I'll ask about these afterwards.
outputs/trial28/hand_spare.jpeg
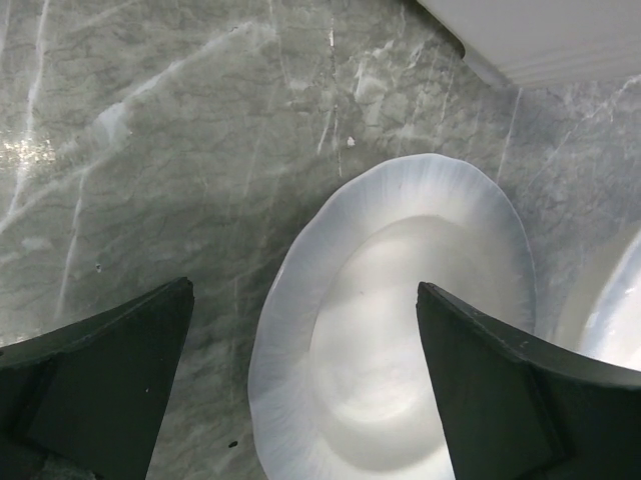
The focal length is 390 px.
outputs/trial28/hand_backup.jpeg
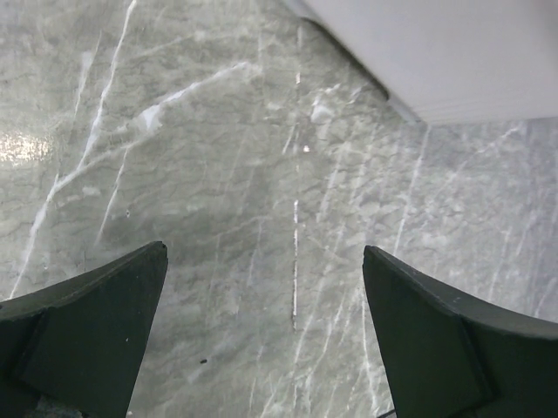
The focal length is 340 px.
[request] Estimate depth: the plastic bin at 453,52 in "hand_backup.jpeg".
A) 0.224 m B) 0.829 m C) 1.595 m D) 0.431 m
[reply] A) 0.224 m
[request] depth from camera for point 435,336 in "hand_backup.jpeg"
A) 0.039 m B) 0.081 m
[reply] B) 0.081 m
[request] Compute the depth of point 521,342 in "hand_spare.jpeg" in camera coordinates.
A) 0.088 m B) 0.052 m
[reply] A) 0.088 m
